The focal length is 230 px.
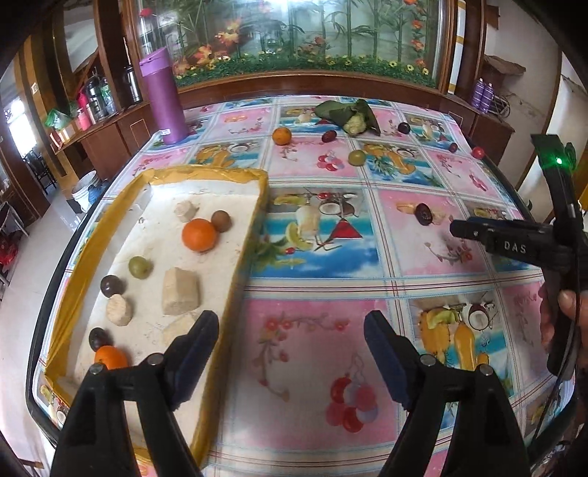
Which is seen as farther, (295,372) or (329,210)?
(329,210)

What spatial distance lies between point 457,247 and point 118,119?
5.294 feet

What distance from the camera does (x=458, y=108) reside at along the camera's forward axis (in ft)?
2.790

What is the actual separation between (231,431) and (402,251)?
0.228 m

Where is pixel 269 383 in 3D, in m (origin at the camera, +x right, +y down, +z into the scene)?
(-0.016, 0.098, 0.149)

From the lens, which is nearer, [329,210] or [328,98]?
[329,210]

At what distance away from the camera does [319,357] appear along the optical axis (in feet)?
0.526

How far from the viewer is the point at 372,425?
123 millimetres

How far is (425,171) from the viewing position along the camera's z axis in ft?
0.989

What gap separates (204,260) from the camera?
21.5 centimetres

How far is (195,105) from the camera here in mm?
1024

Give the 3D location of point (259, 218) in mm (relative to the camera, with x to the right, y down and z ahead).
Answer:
(-30, -33, 214)

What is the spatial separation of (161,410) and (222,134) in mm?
461

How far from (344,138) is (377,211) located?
0.632 ft

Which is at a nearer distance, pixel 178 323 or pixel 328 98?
pixel 178 323

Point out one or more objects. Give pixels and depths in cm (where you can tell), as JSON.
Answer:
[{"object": "purple flask", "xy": [164, 96], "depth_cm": 31.4}, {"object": "yellow-rimmed white tray", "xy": [254, 235]}, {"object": "green fruit", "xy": [140, 267], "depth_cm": 19.5}]

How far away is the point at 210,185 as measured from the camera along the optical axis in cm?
26.1

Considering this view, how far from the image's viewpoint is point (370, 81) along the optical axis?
89.5 centimetres
